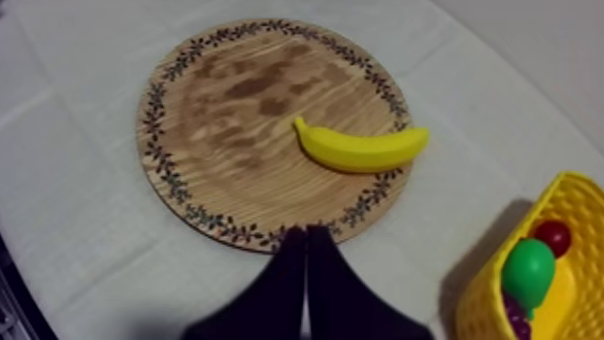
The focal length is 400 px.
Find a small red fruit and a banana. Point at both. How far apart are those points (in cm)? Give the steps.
Small red fruit: pixel (552, 233), depth ~ 38.7 cm
Banana: pixel (358, 155), depth ~ 38.4 cm
Offset across the image ~ 24.0 cm
Depth offset = 38.7 - 38.4 = 0.3 cm
Total distance = sqrt(offset across the image**2 + depth offset**2) = sqrt(24.0**2 + 0.3**2) = 24.0 cm
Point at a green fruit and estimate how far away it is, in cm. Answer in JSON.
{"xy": [529, 266], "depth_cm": 34.5}
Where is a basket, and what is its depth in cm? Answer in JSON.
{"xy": [589, 309], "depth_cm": 36.0}
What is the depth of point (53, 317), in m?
0.27
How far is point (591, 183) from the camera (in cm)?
35.5
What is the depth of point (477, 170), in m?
0.46
